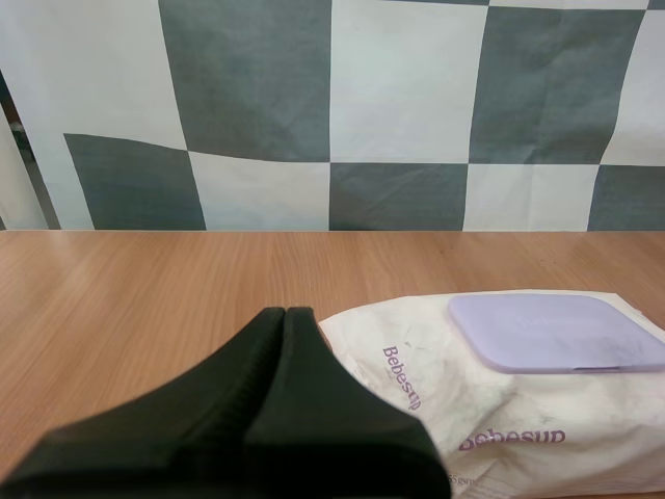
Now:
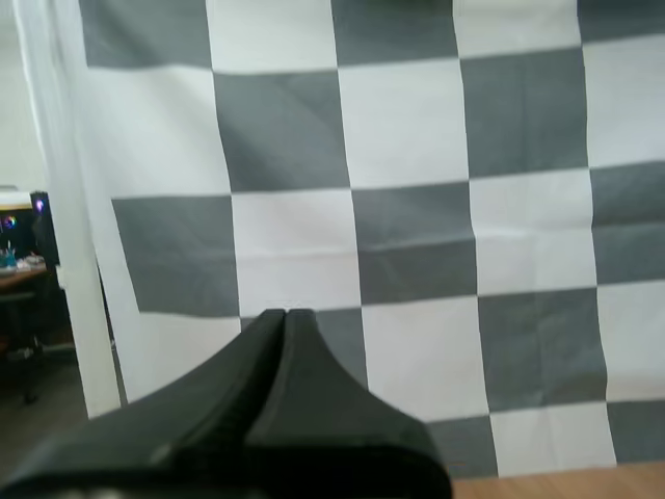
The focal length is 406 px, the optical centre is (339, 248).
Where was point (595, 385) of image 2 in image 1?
[596, 143]
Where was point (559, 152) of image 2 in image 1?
out of view
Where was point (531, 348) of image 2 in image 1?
[536, 90]
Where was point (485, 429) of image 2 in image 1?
[460, 180]
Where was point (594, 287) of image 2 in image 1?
[643, 11]
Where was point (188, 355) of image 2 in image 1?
[90, 40]
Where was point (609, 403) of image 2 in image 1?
[602, 167]
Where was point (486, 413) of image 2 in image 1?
[465, 162]
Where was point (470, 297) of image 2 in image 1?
[478, 6]
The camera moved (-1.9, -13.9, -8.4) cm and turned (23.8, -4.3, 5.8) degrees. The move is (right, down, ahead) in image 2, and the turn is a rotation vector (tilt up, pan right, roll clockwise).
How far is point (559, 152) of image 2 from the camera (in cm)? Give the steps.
Same point in image 1: out of view, so can't triangulate
Estimated depth: about 51.1 cm
